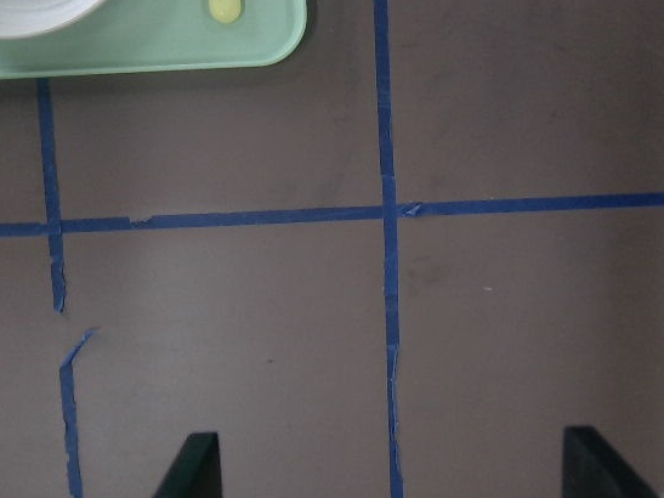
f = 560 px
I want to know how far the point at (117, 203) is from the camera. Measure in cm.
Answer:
41.6
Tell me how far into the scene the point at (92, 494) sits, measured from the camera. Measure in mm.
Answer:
443
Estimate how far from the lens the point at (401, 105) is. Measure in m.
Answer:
0.410
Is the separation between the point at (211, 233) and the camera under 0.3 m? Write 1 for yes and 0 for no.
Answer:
0
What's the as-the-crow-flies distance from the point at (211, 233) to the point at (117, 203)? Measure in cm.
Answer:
7.2
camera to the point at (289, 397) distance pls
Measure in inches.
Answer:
17.2
